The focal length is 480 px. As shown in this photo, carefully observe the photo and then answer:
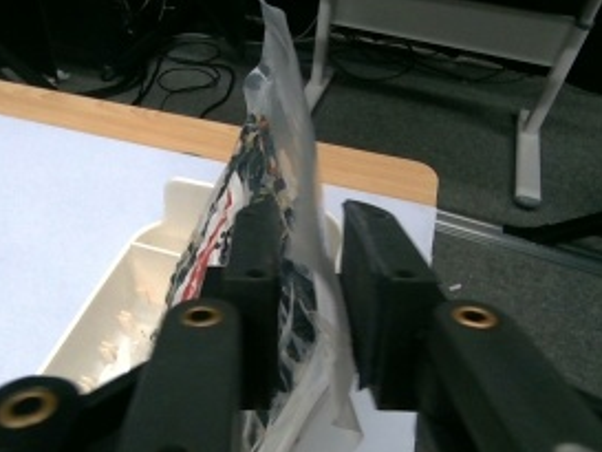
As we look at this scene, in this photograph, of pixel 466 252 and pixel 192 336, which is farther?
pixel 466 252

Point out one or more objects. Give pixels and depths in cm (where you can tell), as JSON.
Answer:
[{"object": "tray", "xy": [135, 281], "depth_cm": 32.3}, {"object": "bag", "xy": [276, 146]}]

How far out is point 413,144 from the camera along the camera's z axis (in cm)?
157.8

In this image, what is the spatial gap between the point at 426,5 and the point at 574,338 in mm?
1027

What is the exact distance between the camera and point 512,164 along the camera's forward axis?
1551 mm

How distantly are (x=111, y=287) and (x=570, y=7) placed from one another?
1582 millimetres

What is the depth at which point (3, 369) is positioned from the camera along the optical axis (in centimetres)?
30.4

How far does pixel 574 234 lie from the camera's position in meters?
1.245

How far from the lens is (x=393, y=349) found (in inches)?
3.21

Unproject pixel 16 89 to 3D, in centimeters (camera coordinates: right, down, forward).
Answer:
(-34.7, -16.7, 55.7)

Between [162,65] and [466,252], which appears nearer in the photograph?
[466,252]

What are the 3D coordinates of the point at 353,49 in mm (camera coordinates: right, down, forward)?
(215, -726, 1987)

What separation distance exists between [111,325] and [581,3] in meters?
1.593

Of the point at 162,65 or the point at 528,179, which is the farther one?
the point at 162,65

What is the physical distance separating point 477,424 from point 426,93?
1.867 metres

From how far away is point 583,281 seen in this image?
1.254m

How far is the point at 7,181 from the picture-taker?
16.67 inches

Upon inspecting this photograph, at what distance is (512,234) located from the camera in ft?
4.313
